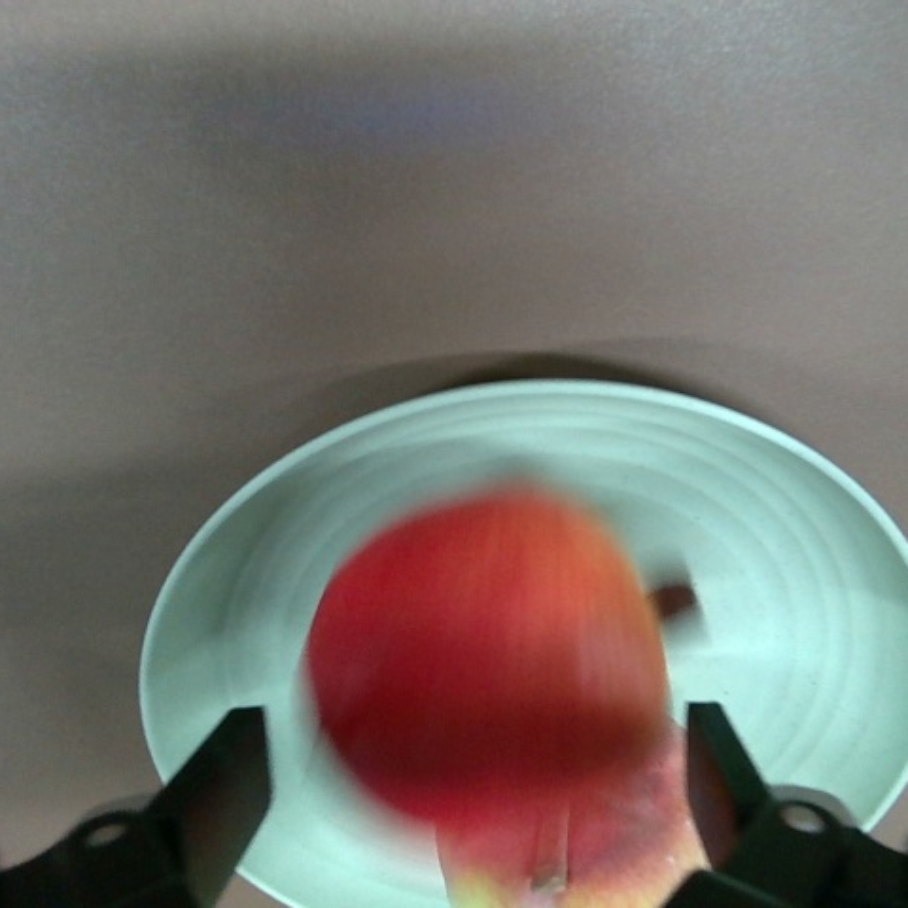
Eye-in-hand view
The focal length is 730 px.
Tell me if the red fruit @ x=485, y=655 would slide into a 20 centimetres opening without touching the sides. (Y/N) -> Y
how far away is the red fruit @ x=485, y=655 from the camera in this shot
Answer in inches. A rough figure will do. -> About 6 inches.
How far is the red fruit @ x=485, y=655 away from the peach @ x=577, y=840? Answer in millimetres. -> Around 52 millimetres.
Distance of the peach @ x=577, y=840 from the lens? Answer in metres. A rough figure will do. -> I'd estimate 0.16 metres.
